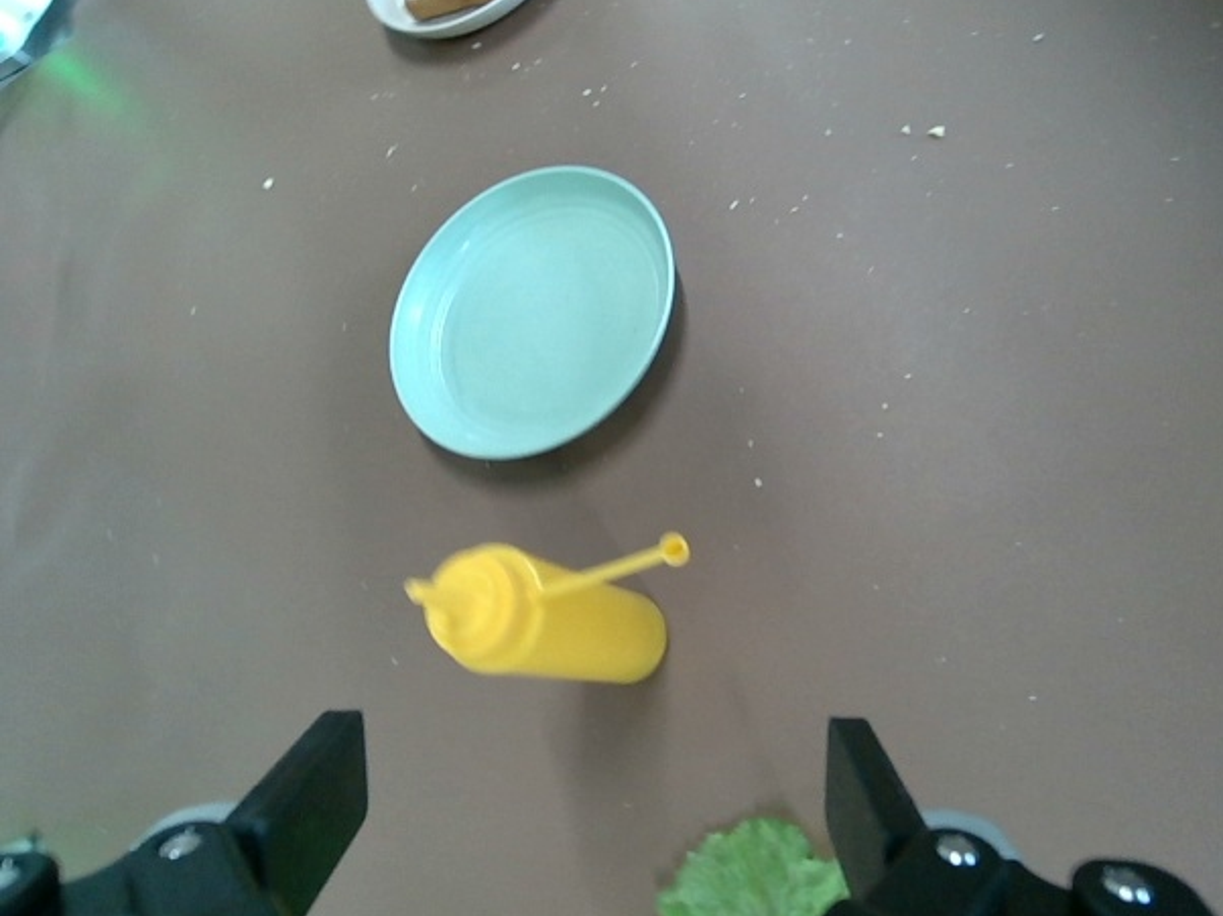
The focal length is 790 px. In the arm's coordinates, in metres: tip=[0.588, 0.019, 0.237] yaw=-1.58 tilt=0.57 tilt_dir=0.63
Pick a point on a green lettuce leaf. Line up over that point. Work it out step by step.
Green lettuce leaf: at (756, 880)
Spot straight below the gripper: (810, 723)
Error right in the image ≈ -0.027 m
Error up in the image ≈ -0.067 m
Image right, in the arm's axes = (cos(yaw), sin(yaw)) = (cos(-1.58), sin(-1.58)) = (-0.009, -1.000)
Image up, in the arm's axes = (-sin(yaw), cos(yaw)) = (1.000, -0.009)
Move = error right × image right + error up × image up = -0.027 × (-0.009, -1.000) + (-0.067) × (1.000, -0.009) = (-0.067, 0.028) m
Target = tip + move = (0.588, 0.019) + (-0.067, 0.028) = (0.521, 0.047) m
Distance to move = √((-0.067)² + 0.028²) = 0.073 m
Already lined up (within 0.02 m)? 0.073 ≥ 0.02, so no
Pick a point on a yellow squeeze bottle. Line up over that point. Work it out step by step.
Yellow squeeze bottle: at (508, 612)
Spot straight below the gripper: (810, 723)
Error right in the image ≈ -0.079 m
Error up in the image ≈ 0.040 m
Image right, in the arm's axes = (cos(yaw), sin(yaw)) = (cos(-1.58), sin(-1.58)) = (-0.009, -1.000)
Image up, in the arm's axes = (-sin(yaw), cos(yaw)) = (1.000, -0.009)
Move = error right × image right + error up × image up = -0.079 × (-0.009, -1.000) + 0.040 × (1.000, -0.009) = (0.041, 0.079) m
Target = tip + move = (0.588, 0.019) + (0.041, 0.079) = (0.629, 0.098) m
Distance to move = √(0.041² + 0.079²) = 0.089 m
Already lined up (within 0.02 m)? 0.089 ≥ 0.02, so no
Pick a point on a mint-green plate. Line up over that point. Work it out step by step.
Mint-green plate: at (535, 303)
Spot straight below the gripper: (810, 723)
Error right in the image ≈ -0.157 m
Error up in the image ≈ 0.260 m
Image right, in the arm's axes = (cos(yaw), sin(yaw)) = (cos(-1.58), sin(-1.58)) = (-0.009, -1.000)
Image up, in the arm's axes = (-sin(yaw), cos(yaw)) = (1.000, -0.009)
Move = error right × image right + error up × image up = -0.157 × (-0.009, -1.000) + 0.260 × (1.000, -0.009) = (0.261, 0.155) m
Target = tip + move = (0.588, 0.019) + (0.261, 0.155) = (0.849, 0.174) m
Distance to move = √(0.261² + 0.155²) = 0.304 m
Already lined up (within 0.02 m)? 0.304 ≥ 0.02, so no
